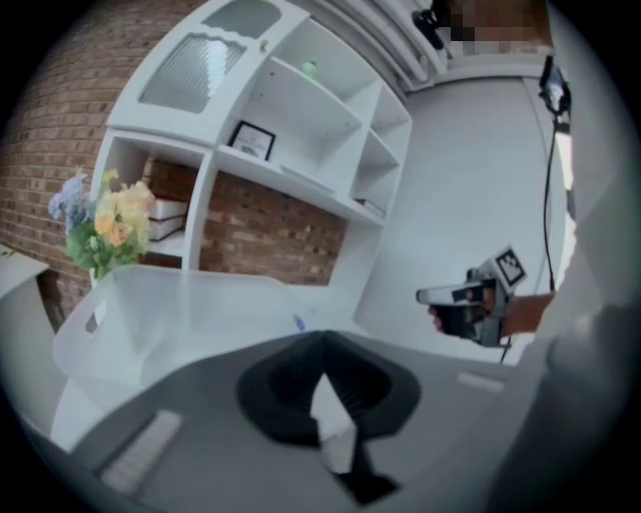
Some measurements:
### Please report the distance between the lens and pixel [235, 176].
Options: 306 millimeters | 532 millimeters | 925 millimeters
532 millimeters

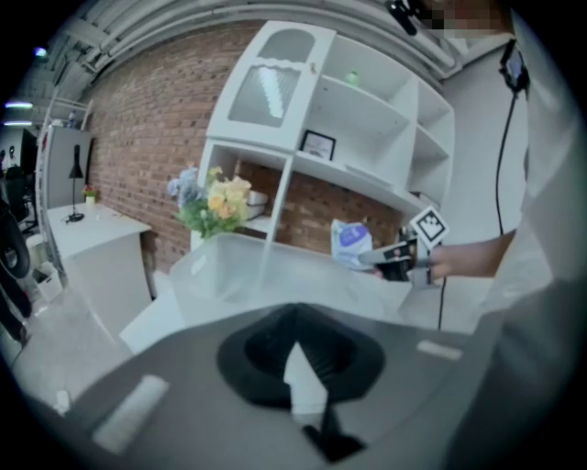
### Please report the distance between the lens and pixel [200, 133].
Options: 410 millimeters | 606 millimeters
606 millimeters

